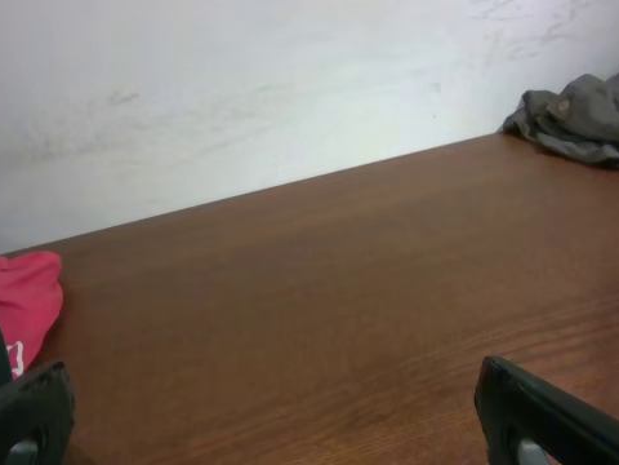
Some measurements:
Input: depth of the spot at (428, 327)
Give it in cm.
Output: The camera is 35.2 cm from the spot at (428, 327).
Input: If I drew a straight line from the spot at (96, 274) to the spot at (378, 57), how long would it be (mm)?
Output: It's about 478 mm.
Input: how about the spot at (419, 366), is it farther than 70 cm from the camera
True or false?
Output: False
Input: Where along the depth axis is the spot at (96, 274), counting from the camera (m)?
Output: That's 0.483 m.
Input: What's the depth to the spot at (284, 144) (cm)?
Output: Approximately 61.8 cm.
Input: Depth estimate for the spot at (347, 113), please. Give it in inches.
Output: Looks like 24.6 in.
